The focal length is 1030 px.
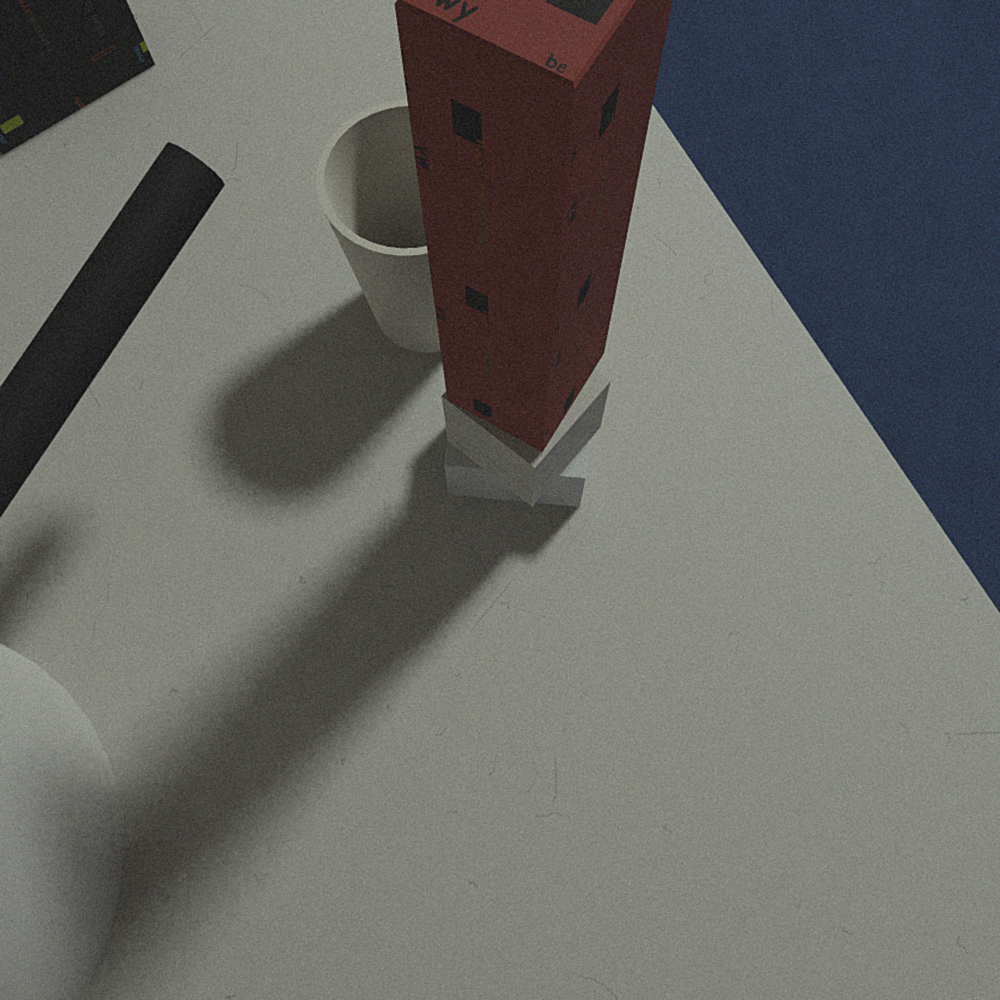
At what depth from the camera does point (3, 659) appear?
37.1 cm

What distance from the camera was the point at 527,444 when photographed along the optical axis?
36.8cm

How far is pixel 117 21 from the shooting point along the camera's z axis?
19.14 inches

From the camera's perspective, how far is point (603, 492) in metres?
0.446

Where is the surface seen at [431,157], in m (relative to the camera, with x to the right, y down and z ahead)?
(-0.016, -0.079, 0.239)

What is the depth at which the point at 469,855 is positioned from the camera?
1.308ft

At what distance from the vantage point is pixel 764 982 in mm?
384

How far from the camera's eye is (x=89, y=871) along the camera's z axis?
36.5 centimetres

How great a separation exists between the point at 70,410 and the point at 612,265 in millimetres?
179

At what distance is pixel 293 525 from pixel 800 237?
515mm

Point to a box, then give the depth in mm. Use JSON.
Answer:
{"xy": [527, 187], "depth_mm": 228}

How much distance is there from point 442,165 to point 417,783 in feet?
0.833

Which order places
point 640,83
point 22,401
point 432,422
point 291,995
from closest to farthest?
1. point 640,83
2. point 22,401
3. point 291,995
4. point 432,422

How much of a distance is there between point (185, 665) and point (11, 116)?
0.277 metres

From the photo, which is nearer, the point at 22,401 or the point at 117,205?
the point at 22,401

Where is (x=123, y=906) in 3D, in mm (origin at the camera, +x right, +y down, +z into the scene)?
(-143, 155, 394)

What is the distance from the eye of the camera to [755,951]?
15.24 inches

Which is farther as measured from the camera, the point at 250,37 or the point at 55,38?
the point at 250,37
